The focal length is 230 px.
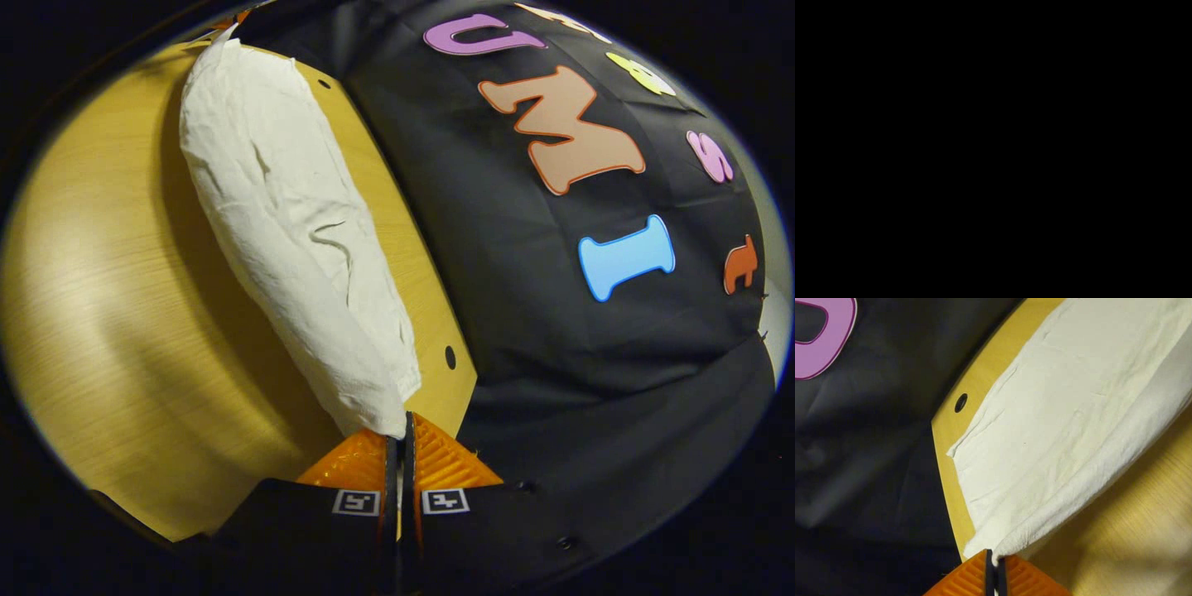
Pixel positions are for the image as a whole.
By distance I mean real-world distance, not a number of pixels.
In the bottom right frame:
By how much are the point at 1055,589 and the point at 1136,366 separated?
0.227 m

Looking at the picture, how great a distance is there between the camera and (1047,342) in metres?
0.319

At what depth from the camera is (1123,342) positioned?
0.660 feet

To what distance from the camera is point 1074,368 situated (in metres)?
0.256

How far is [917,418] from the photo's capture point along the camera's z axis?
1.929 feet

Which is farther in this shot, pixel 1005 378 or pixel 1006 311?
pixel 1006 311

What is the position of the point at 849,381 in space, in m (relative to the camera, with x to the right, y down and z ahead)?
(-0.335, -0.178, 0.427)

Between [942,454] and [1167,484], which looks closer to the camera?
[1167,484]

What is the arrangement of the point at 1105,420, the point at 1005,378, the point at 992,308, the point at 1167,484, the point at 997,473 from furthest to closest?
the point at 992,308 > the point at 1005,378 > the point at 997,473 > the point at 1105,420 > the point at 1167,484

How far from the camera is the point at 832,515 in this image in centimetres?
51.5

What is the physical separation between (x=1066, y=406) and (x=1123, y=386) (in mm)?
74

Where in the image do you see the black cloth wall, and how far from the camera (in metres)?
[844, 432], 0.481 metres

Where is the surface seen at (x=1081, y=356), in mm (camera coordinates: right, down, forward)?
(110, -131, 252)

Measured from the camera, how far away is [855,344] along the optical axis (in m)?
0.387

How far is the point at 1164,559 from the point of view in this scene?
0.106m

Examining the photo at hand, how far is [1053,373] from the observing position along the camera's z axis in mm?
285

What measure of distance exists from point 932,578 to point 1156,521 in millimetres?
649

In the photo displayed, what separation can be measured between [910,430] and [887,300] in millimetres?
395
